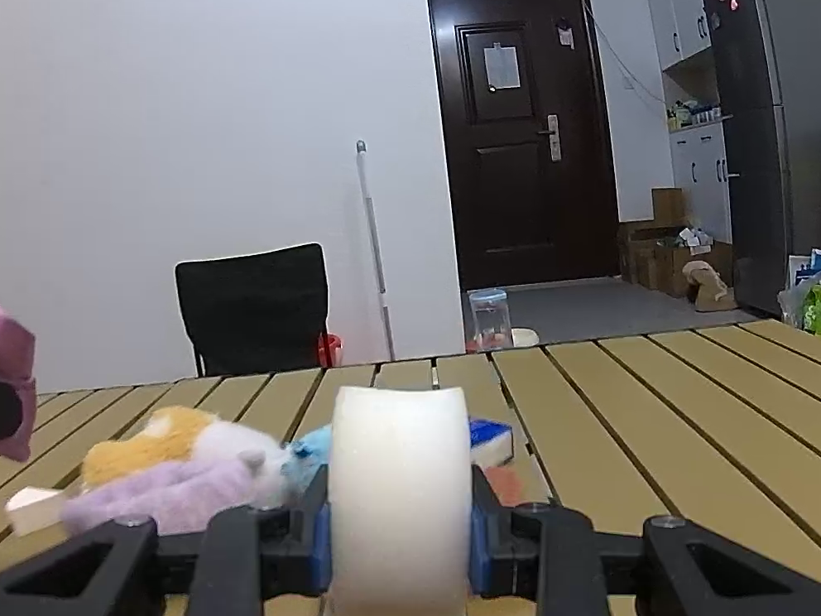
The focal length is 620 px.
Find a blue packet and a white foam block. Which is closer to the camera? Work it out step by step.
Blue packet: pixel (492, 438), depth: about 37.0 cm
White foam block: pixel (399, 504), depth: about 11.3 cm
Comparison: 11.3 < 37.0
Closer to the camera: white foam block
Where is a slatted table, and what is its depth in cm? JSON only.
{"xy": [688, 467], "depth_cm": 33.4}
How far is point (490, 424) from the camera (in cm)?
38.2
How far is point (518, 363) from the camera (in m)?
0.603
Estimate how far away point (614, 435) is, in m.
0.405
